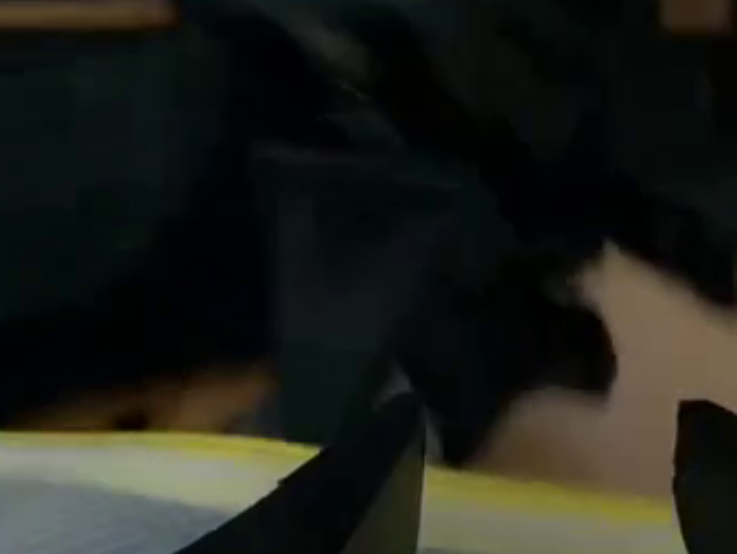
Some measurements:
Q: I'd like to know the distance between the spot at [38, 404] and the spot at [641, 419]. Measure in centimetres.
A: about 24.9 centimetres
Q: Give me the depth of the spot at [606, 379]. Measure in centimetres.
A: about 23.5 centimetres
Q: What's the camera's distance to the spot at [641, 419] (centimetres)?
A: about 27.6 centimetres
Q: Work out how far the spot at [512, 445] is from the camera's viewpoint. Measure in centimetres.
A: about 27.3 centimetres
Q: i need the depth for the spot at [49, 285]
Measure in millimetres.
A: about 295 millimetres
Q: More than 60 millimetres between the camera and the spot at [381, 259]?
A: yes
